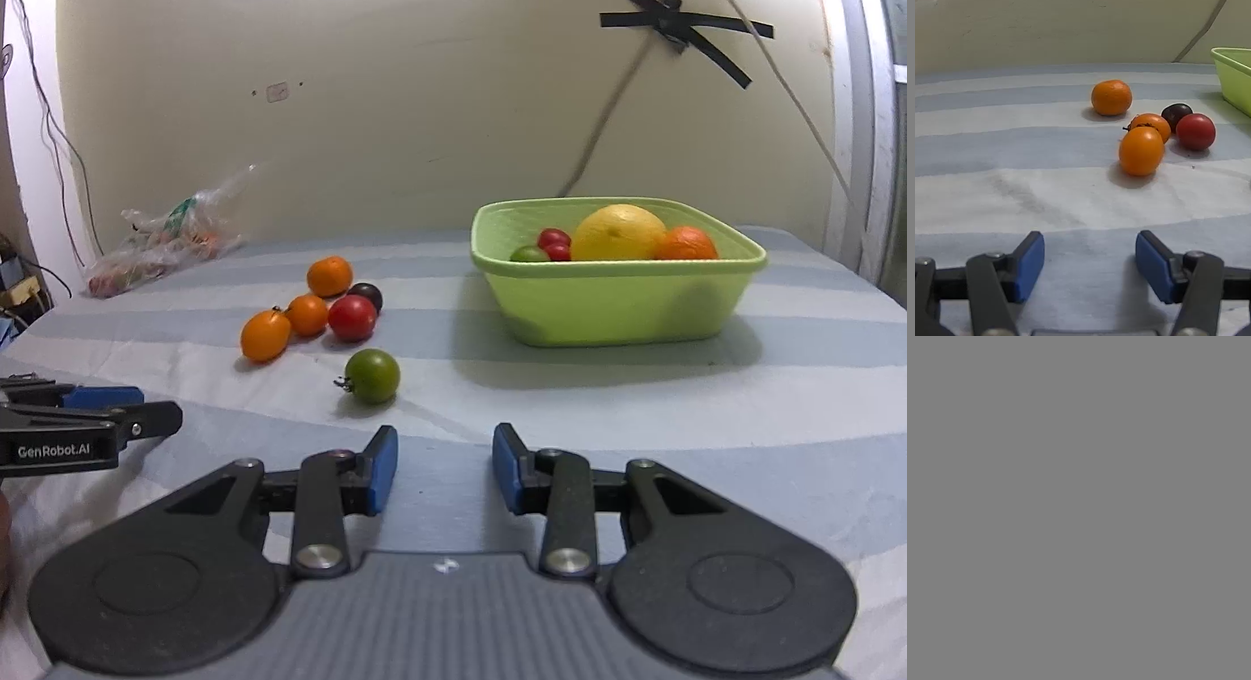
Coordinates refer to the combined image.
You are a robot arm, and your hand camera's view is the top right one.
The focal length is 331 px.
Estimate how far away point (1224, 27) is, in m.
0.506
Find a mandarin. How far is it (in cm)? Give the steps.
Position in the image: (1111, 97)
Edges: (1091, 98), (1132, 98)
Span in the image = 1132 - 1091 = 41 px
Real span: about 3.8 cm
Distance from the camera = focal length * real span / span in the image = 331 * 3.8 / 41 = 30.7 cm
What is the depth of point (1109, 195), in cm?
20.6
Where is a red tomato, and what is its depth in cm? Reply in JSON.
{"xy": [1195, 131], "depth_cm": 24.4}
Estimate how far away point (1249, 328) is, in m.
0.059
